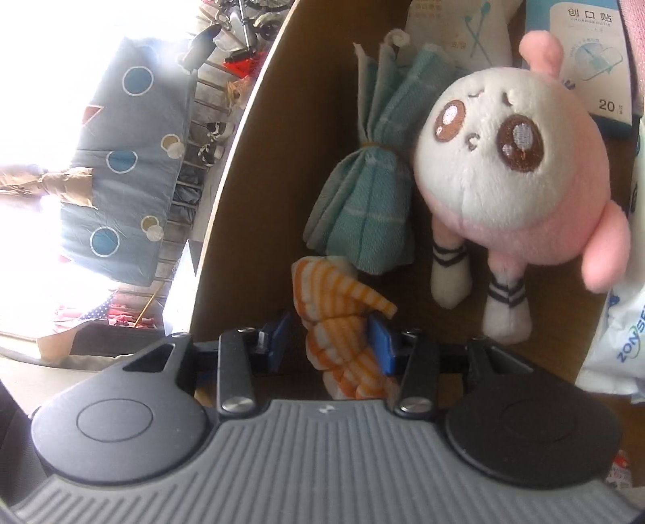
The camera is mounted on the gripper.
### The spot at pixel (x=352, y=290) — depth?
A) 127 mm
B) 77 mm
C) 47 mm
A

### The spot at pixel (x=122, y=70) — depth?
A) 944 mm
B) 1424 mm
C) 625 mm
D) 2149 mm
B

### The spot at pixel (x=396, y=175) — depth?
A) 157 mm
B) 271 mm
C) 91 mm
A

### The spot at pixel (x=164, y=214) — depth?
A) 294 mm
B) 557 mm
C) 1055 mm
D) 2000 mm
D

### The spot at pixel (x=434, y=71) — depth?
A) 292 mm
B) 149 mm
B

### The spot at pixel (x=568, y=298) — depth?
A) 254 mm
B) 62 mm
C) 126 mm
C

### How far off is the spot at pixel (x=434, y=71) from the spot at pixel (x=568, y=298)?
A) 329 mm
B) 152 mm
B

